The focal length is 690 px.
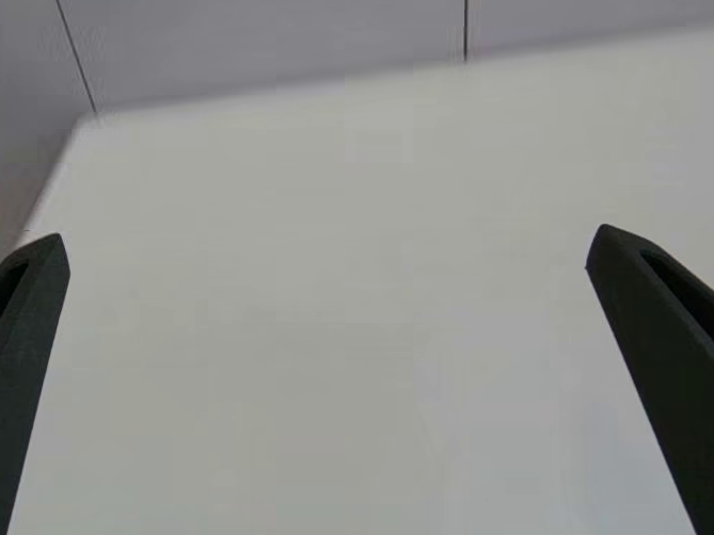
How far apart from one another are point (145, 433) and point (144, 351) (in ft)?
0.221

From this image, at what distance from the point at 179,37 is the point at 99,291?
12.93 inches

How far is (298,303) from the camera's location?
45.6 centimetres

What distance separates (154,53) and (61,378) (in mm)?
406

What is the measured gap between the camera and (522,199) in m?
0.530

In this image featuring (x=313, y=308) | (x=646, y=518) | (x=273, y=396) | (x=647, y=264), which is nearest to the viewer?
(x=647, y=264)

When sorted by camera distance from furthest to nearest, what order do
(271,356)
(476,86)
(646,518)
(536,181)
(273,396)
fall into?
(476,86) > (536,181) > (271,356) > (273,396) > (646,518)

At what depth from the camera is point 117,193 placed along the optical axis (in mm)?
585

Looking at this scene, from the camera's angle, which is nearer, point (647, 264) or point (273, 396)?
point (647, 264)

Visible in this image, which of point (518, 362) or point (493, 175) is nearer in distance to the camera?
point (518, 362)

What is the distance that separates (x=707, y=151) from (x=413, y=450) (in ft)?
1.198

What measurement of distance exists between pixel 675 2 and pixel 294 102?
1.306ft

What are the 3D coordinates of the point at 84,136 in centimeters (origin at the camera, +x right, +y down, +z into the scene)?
(-27.8, -13.3, 67.9)

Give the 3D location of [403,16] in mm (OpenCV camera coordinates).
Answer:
(45, -252, 704)

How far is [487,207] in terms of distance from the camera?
525 mm

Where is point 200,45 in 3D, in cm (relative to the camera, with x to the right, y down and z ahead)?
(-16.2, -22.8, 69.7)

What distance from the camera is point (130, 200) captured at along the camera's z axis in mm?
574

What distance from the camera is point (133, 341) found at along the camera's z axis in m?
0.436

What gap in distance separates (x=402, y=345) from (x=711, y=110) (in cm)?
37.8

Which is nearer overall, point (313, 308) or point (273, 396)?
point (273, 396)

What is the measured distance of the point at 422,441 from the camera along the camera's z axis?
0.363 metres

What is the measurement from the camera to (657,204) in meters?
0.514

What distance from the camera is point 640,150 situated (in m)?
0.571
